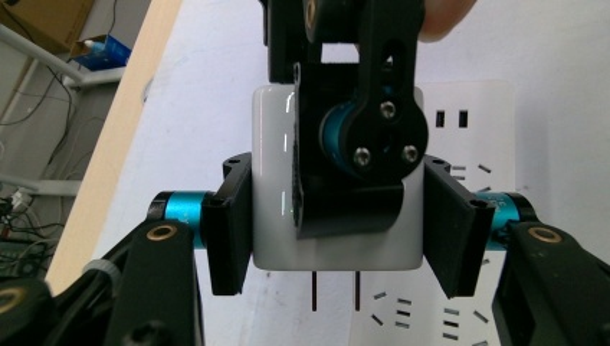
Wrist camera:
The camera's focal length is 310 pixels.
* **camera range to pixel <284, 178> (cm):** 8.3
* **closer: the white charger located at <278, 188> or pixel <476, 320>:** white charger located at <278, 188>
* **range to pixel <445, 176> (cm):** 8.7
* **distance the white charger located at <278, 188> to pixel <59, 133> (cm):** 191.3
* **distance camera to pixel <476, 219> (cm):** 6.9
